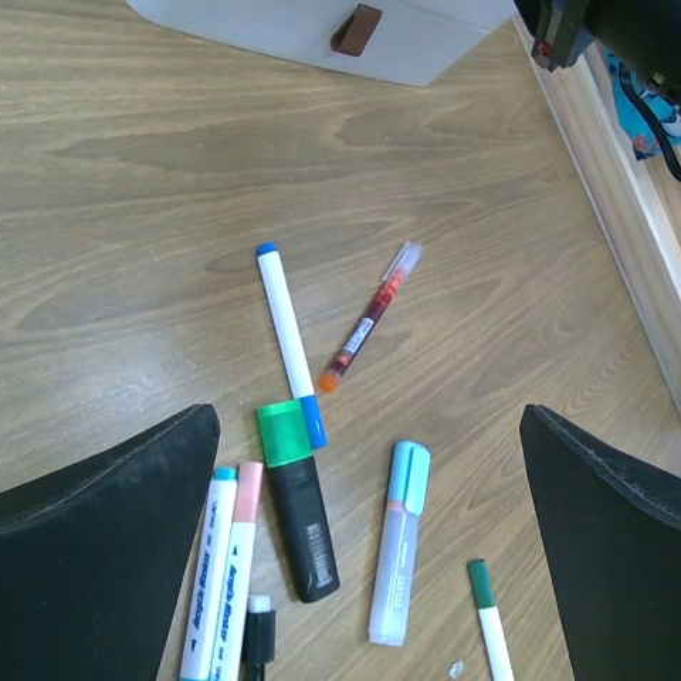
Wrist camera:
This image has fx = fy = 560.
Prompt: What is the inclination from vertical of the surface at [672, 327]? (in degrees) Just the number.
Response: 0

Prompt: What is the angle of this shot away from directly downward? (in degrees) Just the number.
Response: 40

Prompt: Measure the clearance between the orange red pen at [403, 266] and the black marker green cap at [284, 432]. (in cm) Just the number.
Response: 2.8

